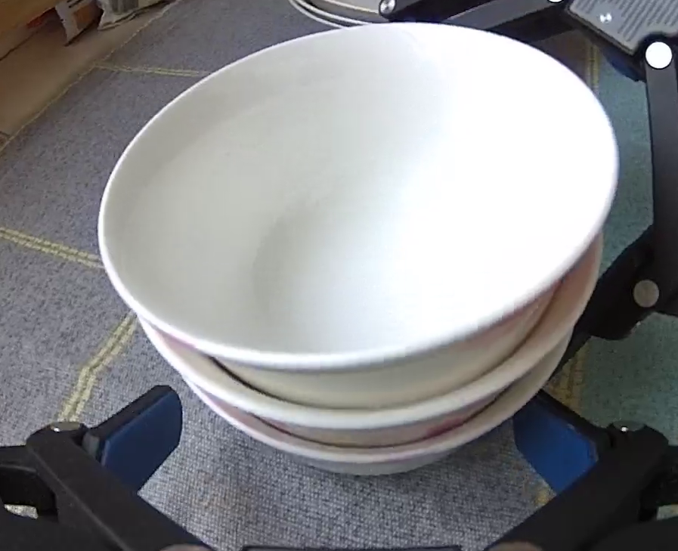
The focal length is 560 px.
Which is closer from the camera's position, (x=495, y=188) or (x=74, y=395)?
(x=495, y=188)

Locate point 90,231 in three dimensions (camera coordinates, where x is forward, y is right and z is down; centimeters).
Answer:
(23.3, -11.1, -1.9)

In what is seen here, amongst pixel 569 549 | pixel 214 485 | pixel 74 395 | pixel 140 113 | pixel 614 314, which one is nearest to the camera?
pixel 569 549

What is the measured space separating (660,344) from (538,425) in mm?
89

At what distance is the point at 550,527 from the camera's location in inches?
2.57

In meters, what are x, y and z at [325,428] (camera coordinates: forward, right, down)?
(0.090, -0.002, 0.025)

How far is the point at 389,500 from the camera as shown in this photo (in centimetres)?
14.9

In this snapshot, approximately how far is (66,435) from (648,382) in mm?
172

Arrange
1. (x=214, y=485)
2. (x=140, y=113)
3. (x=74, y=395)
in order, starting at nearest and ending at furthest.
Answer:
(x=214, y=485) → (x=74, y=395) → (x=140, y=113)

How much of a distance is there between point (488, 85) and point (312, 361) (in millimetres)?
90

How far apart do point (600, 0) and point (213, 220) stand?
0.403 feet

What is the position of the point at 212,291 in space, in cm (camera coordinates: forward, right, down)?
(12.7, -2.9, 0.4)

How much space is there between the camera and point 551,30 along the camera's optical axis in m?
0.155

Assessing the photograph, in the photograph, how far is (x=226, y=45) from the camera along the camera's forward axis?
338mm

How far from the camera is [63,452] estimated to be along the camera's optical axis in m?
0.086

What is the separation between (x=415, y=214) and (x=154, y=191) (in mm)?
68

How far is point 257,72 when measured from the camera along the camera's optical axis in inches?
5.65

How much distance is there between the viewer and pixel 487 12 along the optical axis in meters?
0.163

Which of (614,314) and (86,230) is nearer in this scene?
(614,314)

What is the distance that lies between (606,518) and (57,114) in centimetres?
34.4

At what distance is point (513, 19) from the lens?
155 mm

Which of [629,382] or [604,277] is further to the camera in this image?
[629,382]

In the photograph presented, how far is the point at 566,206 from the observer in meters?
0.113
